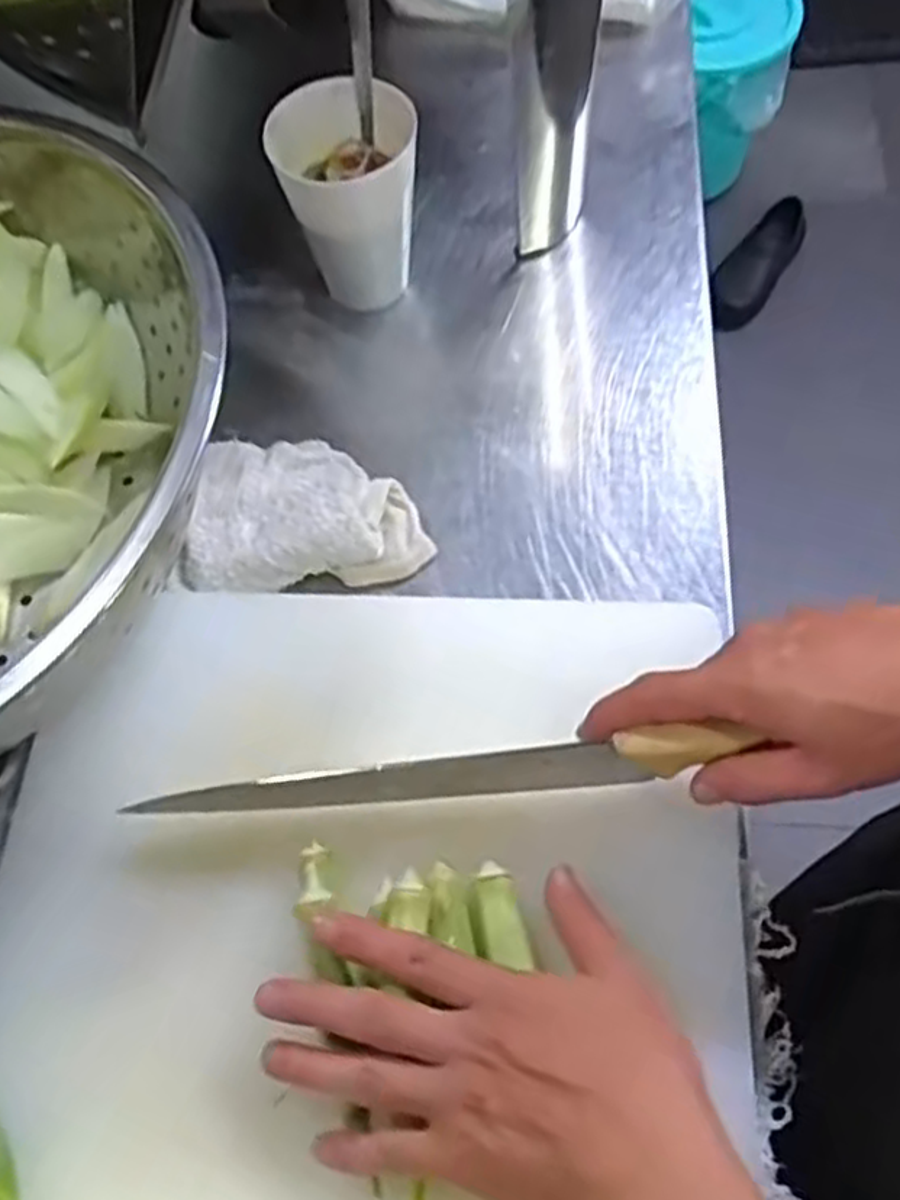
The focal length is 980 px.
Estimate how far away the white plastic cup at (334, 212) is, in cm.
61.0
